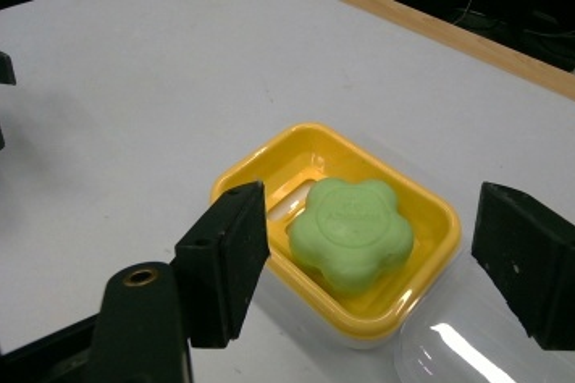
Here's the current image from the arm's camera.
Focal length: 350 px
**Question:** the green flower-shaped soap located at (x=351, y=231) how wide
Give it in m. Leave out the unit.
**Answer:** 0.062

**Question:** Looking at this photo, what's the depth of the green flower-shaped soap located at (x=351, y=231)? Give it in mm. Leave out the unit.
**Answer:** 174

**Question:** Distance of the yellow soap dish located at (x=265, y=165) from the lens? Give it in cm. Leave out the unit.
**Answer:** 22.4

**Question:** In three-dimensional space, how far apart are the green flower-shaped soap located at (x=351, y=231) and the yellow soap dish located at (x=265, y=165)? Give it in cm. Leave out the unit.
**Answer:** 8.2

